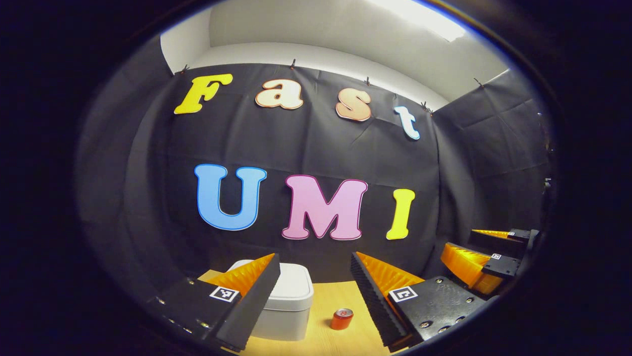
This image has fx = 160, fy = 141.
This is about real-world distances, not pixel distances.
Straight-line distance, pixel <357, 112> to pixel <395, 264>? A rough figure will do. Tell me briefly.
=> Measured in 3D, the distance from pixel <357, 112> to pixel <395, 264> is 99cm.
By what amount is pixel <395, 264> deeper than pixel <234, 276>? A rough figure will do. Use a full sentence.
=> Along the optical axis, pixel <395, 264> is offset behind pixel <234, 276> by 63cm.
Who's closer to the camera, pixel <357, 112> or pixel <295, 195>? Use a full sentence.
=> Weighing pixel <357, 112> against pixel <295, 195> for camera distance, the nearer is pixel <295, 195>.
Tell me the distance between pixel <295, 195> and pixel <387, 188>. A rough figure will do. Tell me briefly.
=> From pixel <295, 195> to pixel <387, 188> it is 44cm.
